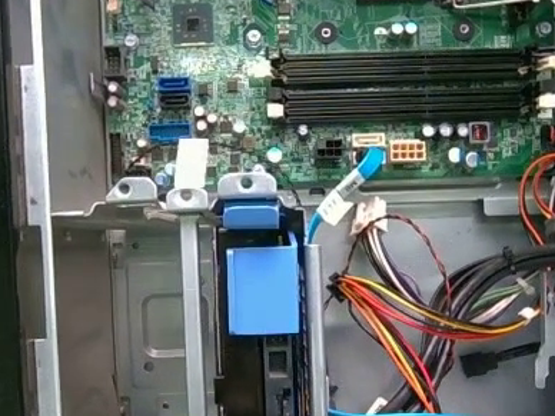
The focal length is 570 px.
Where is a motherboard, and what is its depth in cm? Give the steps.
Location: (302, 39)
Edges: (105, 48), (551, 48)
Apparent span = 551 - 105 = 446 px
True span ~ 23.5 cm
Distance = focal length * true span / apparent span = 570 * 23.5 / 446 = 30.0 cm
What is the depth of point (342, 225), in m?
0.32
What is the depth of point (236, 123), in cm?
30.1
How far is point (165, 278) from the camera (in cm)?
32.4
